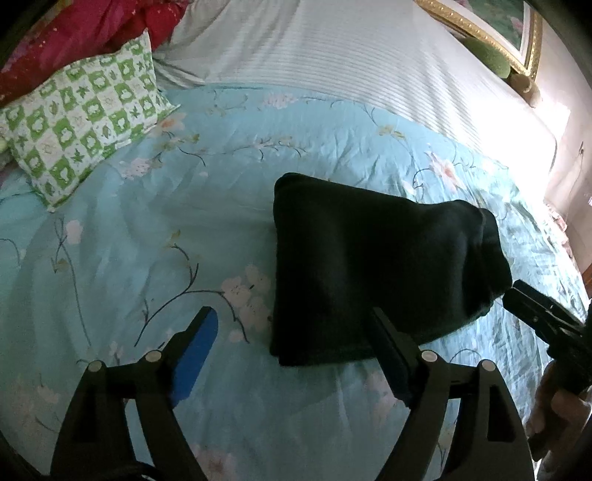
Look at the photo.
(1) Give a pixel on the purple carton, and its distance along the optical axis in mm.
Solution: no purple carton in this image
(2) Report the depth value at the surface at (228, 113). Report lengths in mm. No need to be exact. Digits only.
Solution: 399
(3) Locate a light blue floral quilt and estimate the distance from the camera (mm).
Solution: (155, 229), 223 mm
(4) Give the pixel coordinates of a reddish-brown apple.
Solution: not in the image
